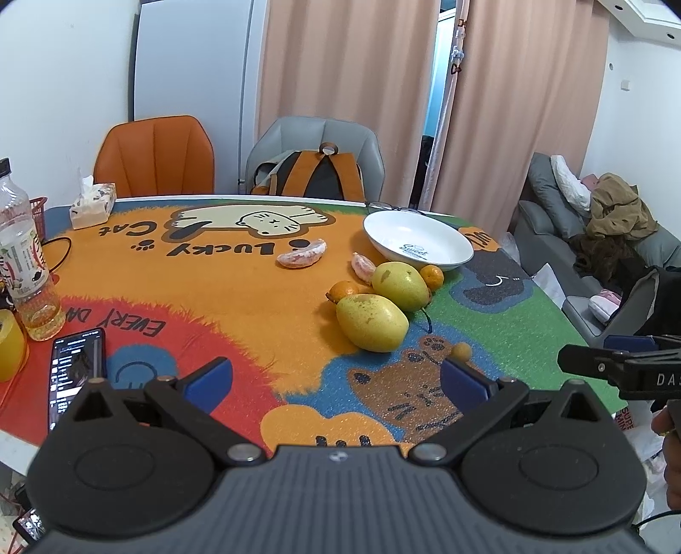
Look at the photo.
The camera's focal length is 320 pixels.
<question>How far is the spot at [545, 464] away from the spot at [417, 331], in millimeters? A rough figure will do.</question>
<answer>That's roughly 350mm.</answer>
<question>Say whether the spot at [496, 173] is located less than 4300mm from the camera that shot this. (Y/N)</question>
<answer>Y</answer>
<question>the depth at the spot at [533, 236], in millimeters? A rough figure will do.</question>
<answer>About 1862mm.</answer>
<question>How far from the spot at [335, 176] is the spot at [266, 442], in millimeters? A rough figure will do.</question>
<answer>About 855mm apart.</answer>
